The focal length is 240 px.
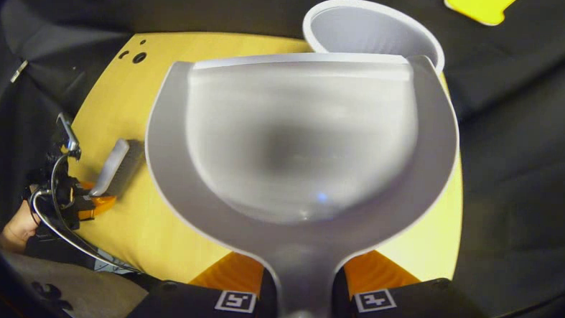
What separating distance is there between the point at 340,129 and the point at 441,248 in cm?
46.0

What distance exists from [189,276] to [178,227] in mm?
120

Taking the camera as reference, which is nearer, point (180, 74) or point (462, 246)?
point (180, 74)

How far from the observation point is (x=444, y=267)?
14.66 inches

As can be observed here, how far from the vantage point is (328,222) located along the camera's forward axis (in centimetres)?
14.9

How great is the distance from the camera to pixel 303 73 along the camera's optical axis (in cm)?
16.1

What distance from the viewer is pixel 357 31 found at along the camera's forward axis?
36.0 cm

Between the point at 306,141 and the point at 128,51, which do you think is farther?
the point at 128,51

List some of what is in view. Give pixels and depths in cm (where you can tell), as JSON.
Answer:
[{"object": "grey dustpan", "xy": [299, 143], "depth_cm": 16.8}, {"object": "broom", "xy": [115, 166]}, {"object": "white ribbed garbage bin", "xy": [367, 29], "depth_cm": 34.8}]

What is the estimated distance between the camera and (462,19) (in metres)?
0.279

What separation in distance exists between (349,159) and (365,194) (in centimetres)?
3.1

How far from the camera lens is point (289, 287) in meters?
0.097

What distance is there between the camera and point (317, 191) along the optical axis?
0.160 metres

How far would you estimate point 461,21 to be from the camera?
28.7 cm

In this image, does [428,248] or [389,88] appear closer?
[389,88]

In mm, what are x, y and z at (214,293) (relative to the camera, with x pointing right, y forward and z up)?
(-28, 75, -62)

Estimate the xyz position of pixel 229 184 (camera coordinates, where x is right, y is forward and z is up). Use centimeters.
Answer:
(-3.9, 16.5, -2.2)
